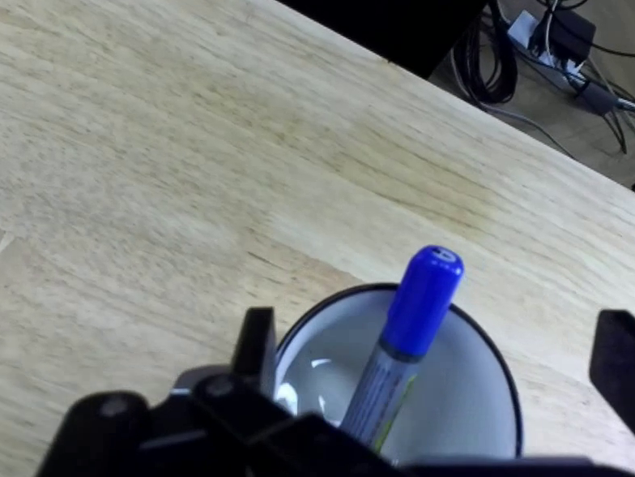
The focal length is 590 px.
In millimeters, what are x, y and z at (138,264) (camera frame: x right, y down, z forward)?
(-83, 12, 275)

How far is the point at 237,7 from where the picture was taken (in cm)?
34.0

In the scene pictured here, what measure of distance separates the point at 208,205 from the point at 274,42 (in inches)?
4.27

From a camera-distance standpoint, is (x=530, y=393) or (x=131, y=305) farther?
(x=530, y=393)

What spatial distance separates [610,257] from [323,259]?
7.26 inches

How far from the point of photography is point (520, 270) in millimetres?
337

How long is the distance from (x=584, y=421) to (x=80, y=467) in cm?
29.5

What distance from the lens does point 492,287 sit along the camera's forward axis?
32.7 centimetres

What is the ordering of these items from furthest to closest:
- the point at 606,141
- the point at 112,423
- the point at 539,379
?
1. the point at 606,141
2. the point at 539,379
3. the point at 112,423

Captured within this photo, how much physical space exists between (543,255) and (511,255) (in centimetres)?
2.2

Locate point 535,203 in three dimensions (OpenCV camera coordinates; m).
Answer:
(0.132, -0.021, 0.357)

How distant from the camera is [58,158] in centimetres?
28.1

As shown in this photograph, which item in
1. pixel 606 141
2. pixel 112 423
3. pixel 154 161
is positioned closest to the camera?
pixel 112 423

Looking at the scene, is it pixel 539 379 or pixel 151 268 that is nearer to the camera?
pixel 151 268

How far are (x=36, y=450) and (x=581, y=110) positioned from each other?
144.3 cm

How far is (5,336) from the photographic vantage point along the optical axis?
24.8 cm

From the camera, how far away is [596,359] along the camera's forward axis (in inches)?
6.17

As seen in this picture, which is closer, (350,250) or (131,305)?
(131,305)

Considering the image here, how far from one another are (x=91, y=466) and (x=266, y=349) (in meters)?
0.05

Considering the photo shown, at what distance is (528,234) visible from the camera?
1.139ft

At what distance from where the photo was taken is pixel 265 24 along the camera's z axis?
34.2 centimetres

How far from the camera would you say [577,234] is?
0.36 m

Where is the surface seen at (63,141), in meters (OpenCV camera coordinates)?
(-0.120, -0.045, 0.284)
